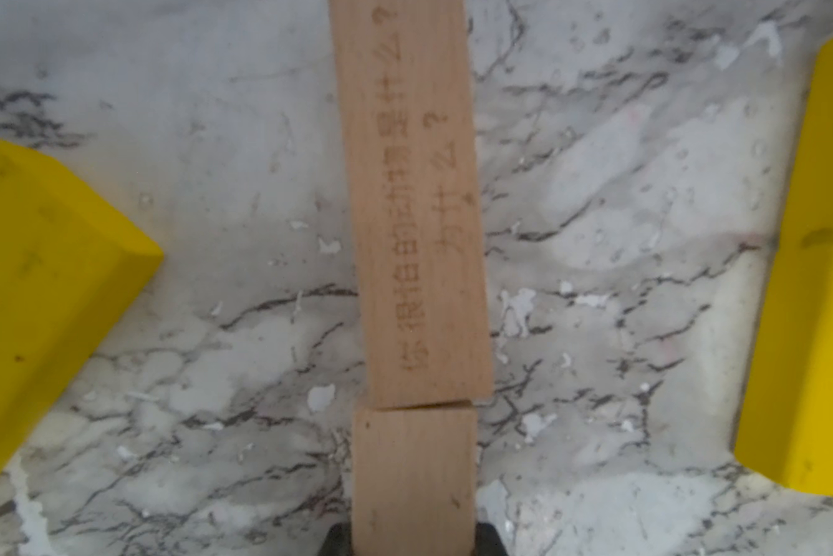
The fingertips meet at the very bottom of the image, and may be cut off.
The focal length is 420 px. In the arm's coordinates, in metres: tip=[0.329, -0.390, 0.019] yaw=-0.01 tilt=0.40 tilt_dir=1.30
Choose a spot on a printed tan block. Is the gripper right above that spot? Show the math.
Printed tan block: at (411, 183)
Going straight down, the gripper lands at: (403, 542)
Error right in the picture ≈ -0.001 m
Error up in the picture ≈ 0.071 m
Picture right, in the arm's axes = (cos(yaw), sin(yaw)) = (cos(-0.01), sin(-0.01)) = (1.000, -0.010)
Picture up, in the arm's axes = (-sin(yaw), cos(yaw)) = (0.010, 1.000)
Move = error right · picture right + error up · picture up = -0.001 · (1.000, -0.010) + 0.071 · (0.010, 1.000) = (0.000, 0.071) m
Goal = tip + move = (0.329, -0.390) + (0.000, 0.071) = (0.329, -0.319) m
Length of the move = √(0.000² + 0.071²) = 0.071 m
Lined up (within 0.02 m)? 0.071 ≥ 0.02, so no
